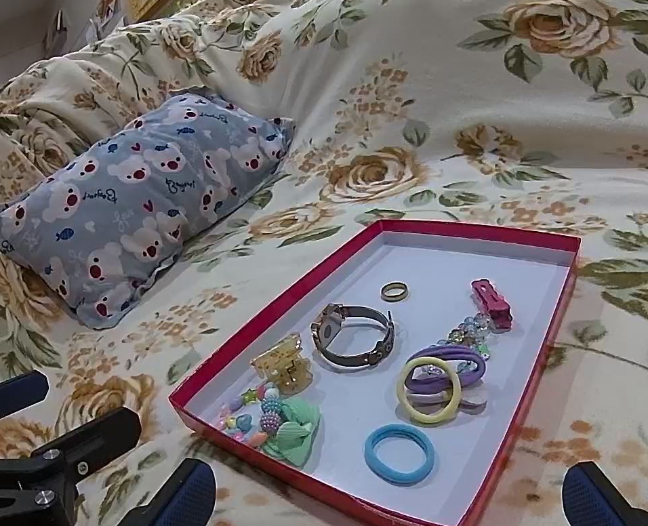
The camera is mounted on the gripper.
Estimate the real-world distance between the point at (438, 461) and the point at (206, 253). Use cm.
56.6
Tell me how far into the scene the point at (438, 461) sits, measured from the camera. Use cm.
19.3
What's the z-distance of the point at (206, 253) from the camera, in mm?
683
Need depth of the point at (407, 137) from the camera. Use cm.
65.0
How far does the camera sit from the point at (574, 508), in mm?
75
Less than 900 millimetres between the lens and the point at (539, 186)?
yep
